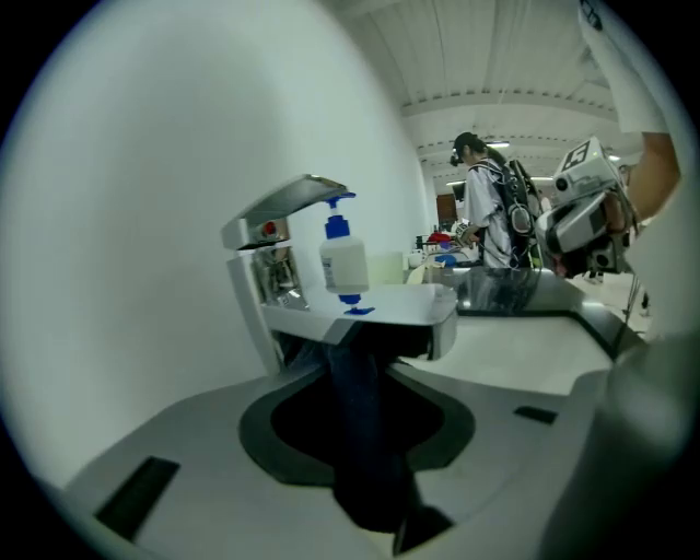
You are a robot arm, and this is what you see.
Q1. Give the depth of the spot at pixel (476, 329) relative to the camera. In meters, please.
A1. around 0.218 meters

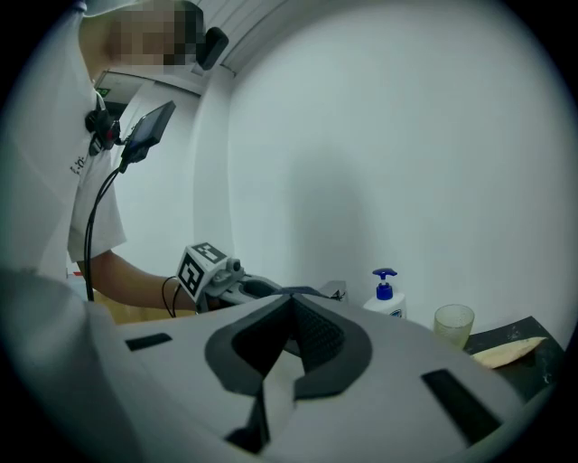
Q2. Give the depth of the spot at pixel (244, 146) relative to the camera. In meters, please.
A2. around 0.663 meters

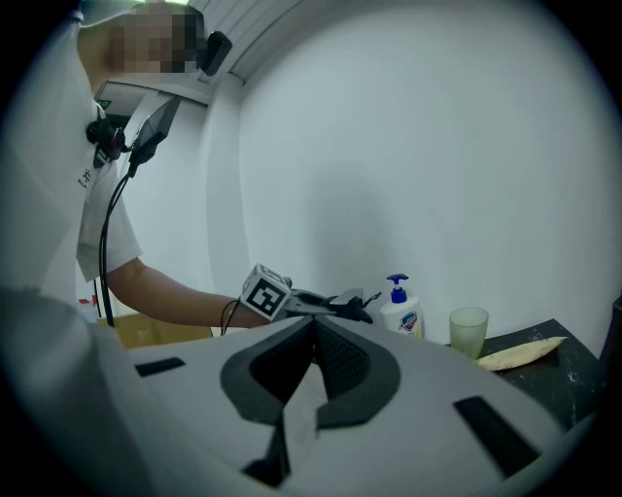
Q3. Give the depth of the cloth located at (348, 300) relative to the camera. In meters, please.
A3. around 0.294 meters

